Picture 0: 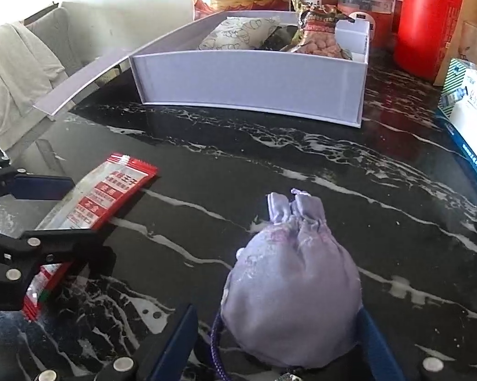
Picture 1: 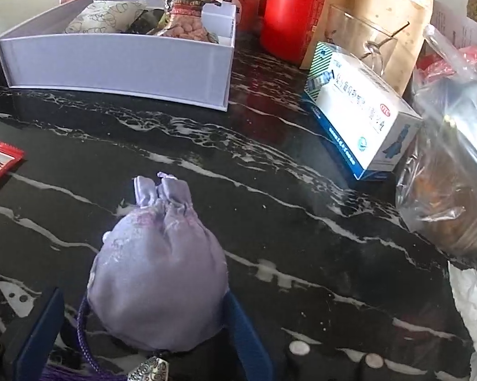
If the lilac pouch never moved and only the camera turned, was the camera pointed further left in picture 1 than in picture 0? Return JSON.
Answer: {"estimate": "no"}
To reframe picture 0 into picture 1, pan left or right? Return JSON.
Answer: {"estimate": "right"}
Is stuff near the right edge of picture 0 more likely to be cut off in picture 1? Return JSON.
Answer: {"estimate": "no"}
